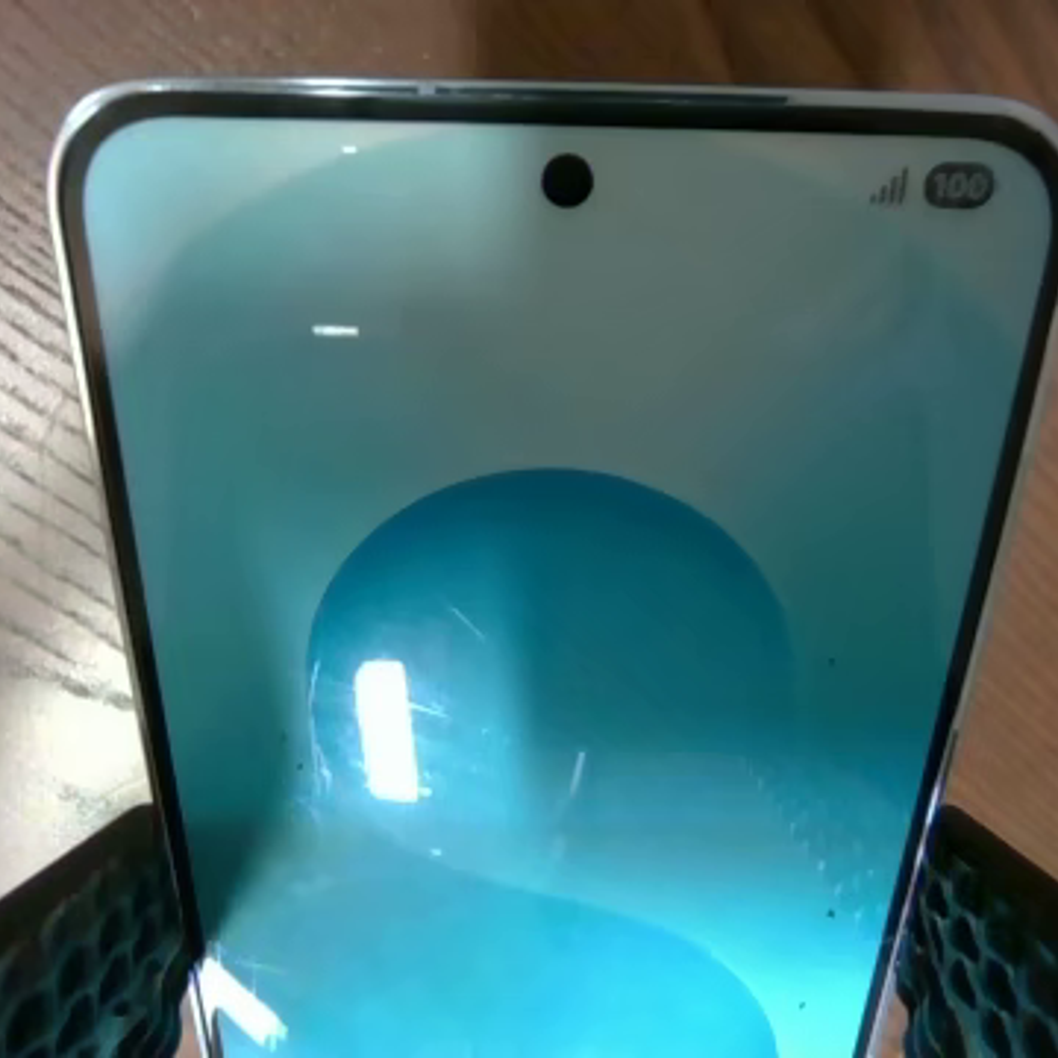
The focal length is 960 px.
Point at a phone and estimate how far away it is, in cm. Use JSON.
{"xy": [565, 357], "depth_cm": 7.1}
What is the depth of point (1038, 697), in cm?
26.2
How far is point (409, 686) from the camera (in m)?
0.082
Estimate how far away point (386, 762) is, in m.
0.085
